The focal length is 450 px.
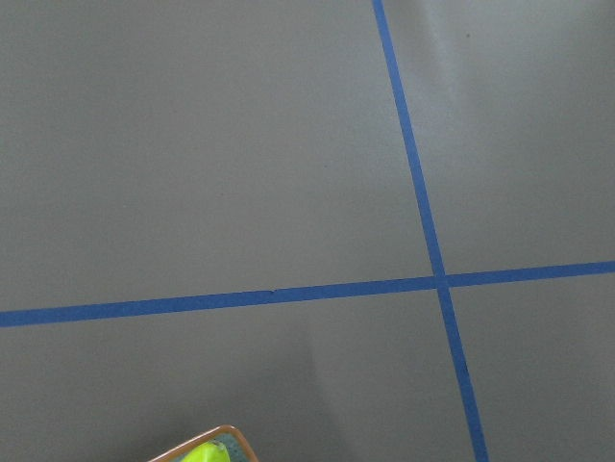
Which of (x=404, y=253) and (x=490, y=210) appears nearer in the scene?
(x=404, y=253)

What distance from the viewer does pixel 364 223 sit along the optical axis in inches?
14.01

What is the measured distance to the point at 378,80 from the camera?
408 mm

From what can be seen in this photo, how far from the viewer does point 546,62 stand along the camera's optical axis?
456 millimetres

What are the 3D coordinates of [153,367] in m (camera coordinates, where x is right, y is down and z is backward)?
(-0.101, 0.088, -0.292)

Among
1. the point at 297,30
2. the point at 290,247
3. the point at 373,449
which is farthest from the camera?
the point at 297,30

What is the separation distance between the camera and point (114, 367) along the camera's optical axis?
0.288m

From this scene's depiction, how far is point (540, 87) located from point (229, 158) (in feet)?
1.046

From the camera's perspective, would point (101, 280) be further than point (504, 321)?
No

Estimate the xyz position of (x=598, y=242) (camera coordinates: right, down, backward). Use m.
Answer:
(0.256, 0.008, -0.391)

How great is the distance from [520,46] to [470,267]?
255 millimetres

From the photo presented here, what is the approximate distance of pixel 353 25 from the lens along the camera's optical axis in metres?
0.426

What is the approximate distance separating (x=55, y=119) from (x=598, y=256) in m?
0.459

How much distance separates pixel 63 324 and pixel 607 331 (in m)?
0.411

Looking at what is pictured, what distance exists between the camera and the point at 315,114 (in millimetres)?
383

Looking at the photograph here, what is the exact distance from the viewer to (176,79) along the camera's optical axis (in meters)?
0.370

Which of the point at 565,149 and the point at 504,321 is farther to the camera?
the point at 565,149

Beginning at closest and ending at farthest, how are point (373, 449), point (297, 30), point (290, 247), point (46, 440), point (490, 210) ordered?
point (46, 440) → point (373, 449) → point (290, 247) → point (490, 210) → point (297, 30)

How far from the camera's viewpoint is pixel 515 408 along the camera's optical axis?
12.88 inches

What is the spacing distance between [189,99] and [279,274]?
6.42 inches

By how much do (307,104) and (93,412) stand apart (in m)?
0.280

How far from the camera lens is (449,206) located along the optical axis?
0.376 metres

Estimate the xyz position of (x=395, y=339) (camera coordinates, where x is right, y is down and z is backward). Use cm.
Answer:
(6.5, 7.8, -32.8)
